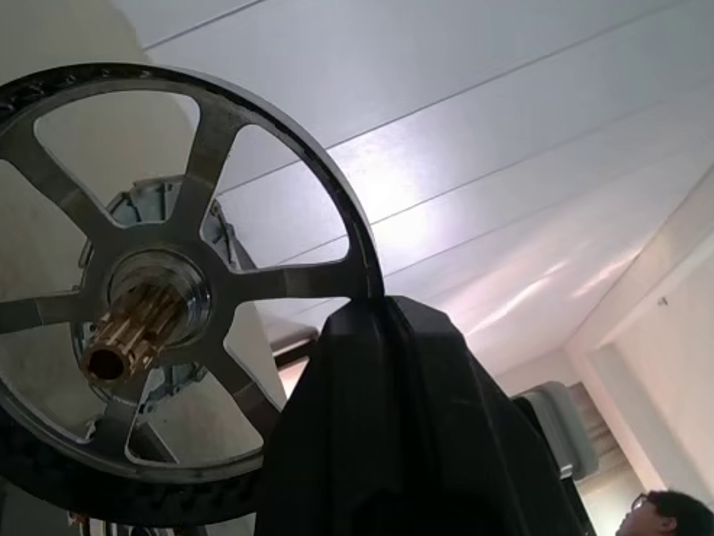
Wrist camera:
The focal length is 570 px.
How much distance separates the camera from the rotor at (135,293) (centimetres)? 9.8cm
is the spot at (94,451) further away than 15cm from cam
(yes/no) no
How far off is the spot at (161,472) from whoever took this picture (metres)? 0.107m
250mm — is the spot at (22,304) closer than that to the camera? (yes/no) yes
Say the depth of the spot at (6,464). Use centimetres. 10.1cm
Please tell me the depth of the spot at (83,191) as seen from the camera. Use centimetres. 10.1cm
